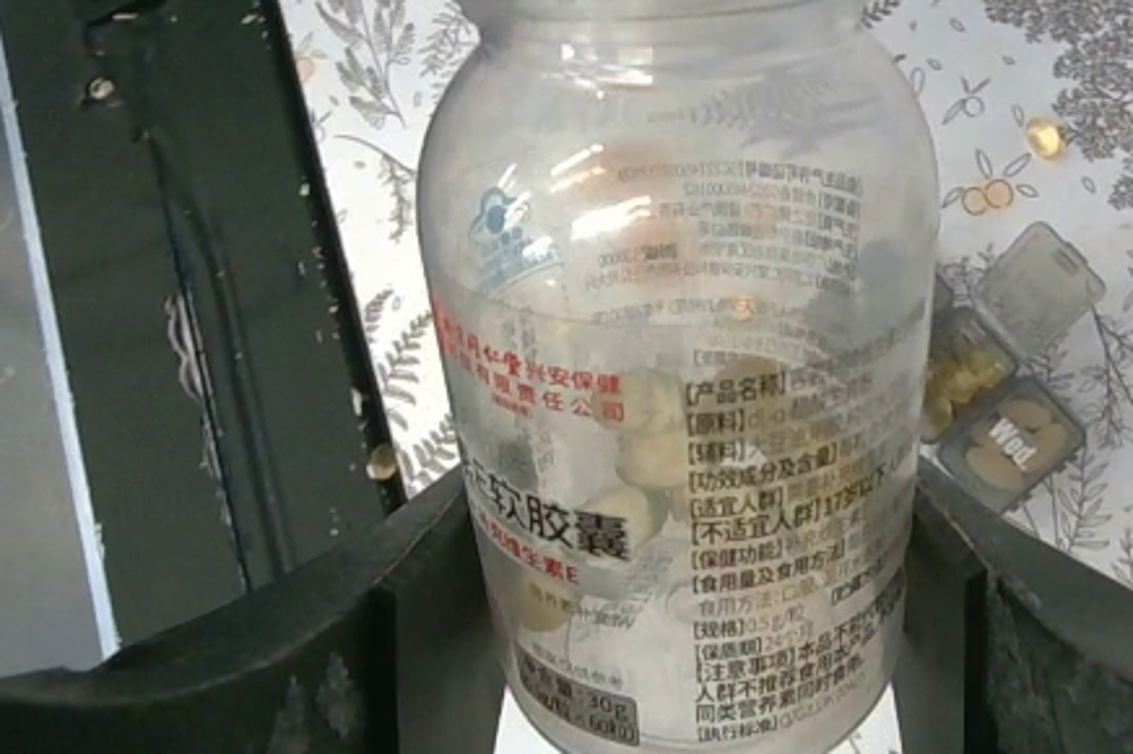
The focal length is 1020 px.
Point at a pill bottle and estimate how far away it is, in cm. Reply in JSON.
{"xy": [679, 167], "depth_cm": 7.9}
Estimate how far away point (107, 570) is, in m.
0.39
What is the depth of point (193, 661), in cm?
7.3
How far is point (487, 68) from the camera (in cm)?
8.4
